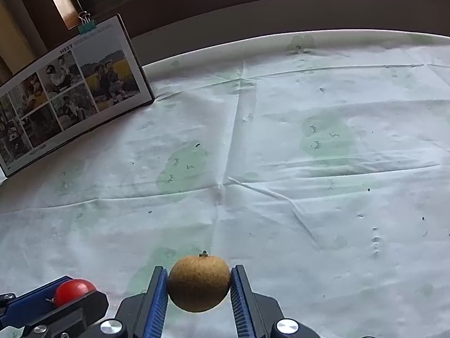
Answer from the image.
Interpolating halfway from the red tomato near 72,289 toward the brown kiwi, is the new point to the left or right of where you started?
right
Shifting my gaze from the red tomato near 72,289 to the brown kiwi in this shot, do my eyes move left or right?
right
